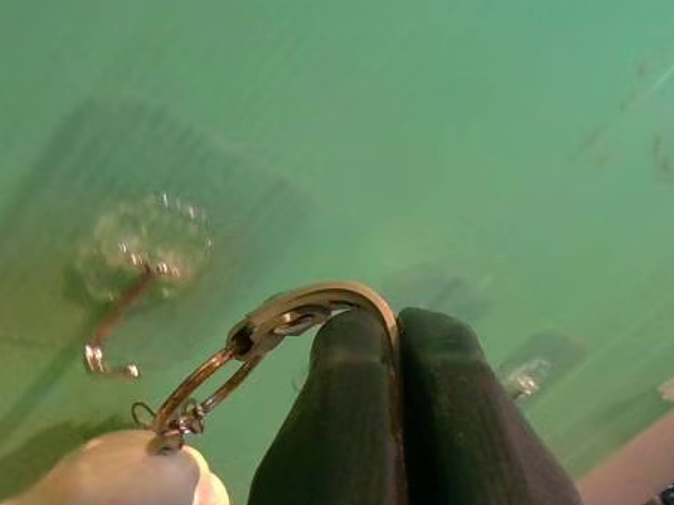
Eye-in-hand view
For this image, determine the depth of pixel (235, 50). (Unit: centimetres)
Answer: approx. 9.3 centimetres
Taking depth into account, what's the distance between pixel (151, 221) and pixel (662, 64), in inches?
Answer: approx. 4.7 inches
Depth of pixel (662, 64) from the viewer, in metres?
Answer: approx. 0.143 metres
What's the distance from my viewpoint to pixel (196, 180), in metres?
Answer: approx. 0.103 metres
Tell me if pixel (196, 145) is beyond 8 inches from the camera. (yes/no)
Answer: no
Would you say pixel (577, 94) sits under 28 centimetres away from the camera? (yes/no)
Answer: yes
